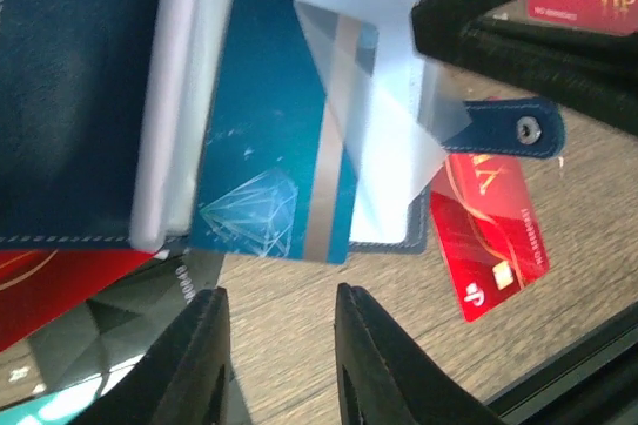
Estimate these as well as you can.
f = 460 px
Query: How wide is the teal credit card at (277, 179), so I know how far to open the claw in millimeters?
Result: 44
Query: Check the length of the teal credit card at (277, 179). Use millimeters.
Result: 76
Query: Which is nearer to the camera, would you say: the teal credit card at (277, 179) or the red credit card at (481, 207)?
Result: teal credit card
